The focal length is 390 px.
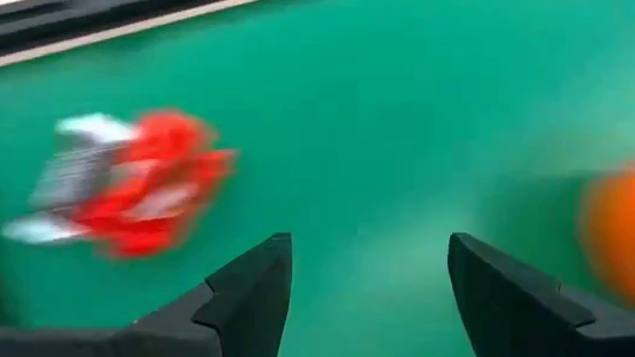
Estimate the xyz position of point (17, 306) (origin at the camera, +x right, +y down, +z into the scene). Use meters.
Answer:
(-0.176, 0.075, 0.233)

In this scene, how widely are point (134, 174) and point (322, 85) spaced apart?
0.461 feet

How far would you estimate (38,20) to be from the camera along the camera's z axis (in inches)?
10.22

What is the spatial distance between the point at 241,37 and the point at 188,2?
45mm

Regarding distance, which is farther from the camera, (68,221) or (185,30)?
(185,30)

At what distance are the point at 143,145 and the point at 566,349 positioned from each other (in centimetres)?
24.4

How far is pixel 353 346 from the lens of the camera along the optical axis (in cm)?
25.0

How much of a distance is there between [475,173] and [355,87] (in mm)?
113

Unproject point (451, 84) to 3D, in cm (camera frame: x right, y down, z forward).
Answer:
(10.7, -7.5, 30.1)

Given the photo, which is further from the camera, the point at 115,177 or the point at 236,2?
the point at 236,2

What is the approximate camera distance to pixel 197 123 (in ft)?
0.884

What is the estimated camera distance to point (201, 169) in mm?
250

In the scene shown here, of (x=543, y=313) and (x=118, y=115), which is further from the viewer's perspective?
(x=118, y=115)

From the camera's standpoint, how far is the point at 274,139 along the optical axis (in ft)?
0.899

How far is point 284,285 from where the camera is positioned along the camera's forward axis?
0.314 ft

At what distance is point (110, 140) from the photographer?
0.251m

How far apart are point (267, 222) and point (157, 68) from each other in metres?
0.132

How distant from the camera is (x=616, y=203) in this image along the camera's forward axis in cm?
24.9

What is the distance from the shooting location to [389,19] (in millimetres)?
306

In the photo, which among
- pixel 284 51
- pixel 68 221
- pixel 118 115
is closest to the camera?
pixel 68 221

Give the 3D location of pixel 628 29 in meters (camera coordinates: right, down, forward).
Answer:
(0.287, -0.138, 0.337)

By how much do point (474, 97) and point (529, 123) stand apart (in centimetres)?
5.2

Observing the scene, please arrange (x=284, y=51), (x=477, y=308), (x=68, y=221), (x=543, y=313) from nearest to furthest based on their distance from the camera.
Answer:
(x=543, y=313)
(x=477, y=308)
(x=68, y=221)
(x=284, y=51)
